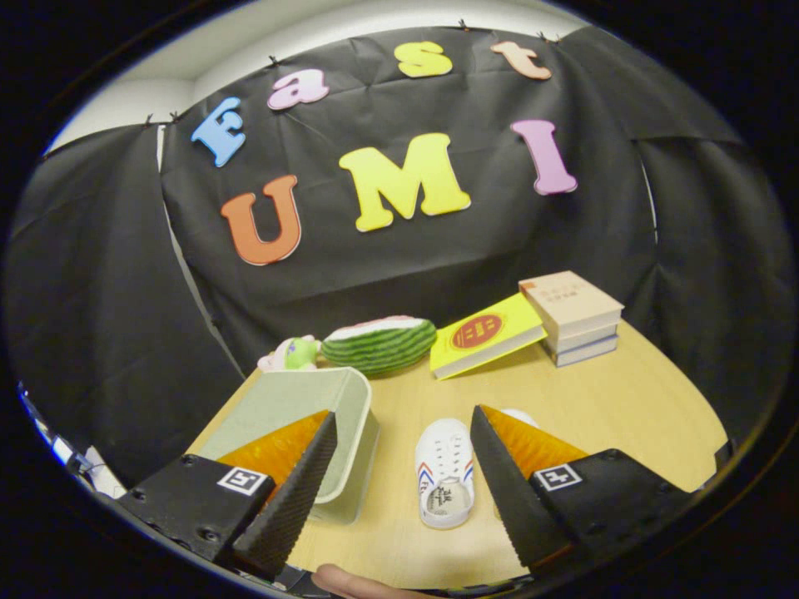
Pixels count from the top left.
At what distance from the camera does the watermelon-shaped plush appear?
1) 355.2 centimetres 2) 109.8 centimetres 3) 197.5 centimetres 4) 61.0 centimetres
4
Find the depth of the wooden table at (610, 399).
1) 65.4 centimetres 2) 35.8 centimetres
2
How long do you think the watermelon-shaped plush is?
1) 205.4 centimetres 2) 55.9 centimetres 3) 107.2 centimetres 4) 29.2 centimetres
4
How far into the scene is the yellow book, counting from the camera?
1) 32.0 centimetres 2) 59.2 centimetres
2
